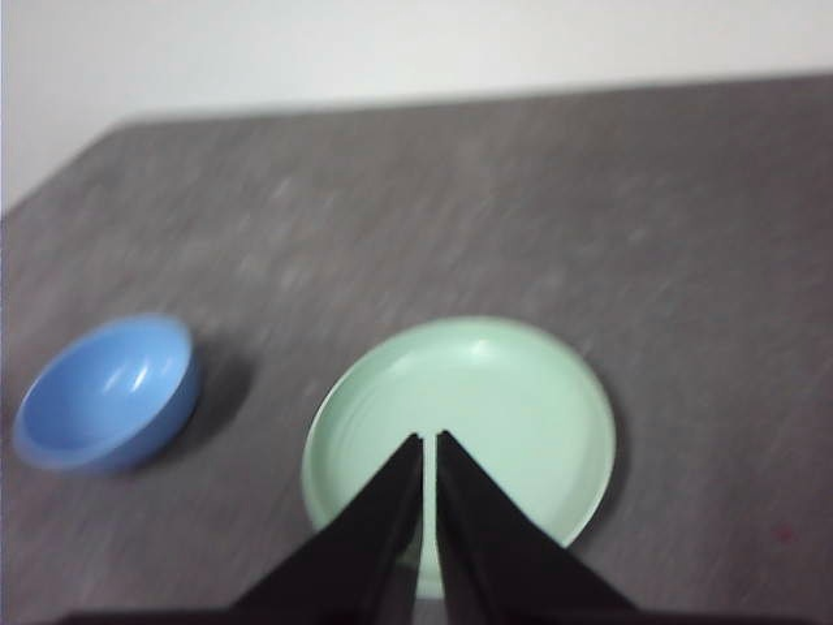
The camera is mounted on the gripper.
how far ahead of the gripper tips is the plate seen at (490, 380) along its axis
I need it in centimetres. 27.7
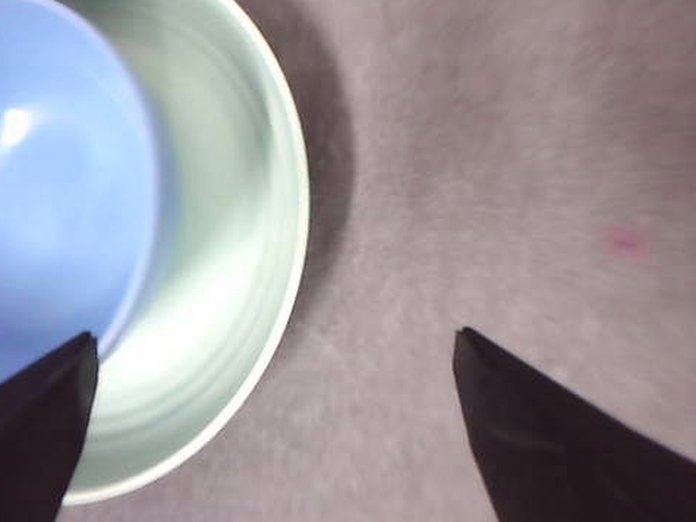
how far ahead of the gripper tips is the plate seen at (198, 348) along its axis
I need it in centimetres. 9.2
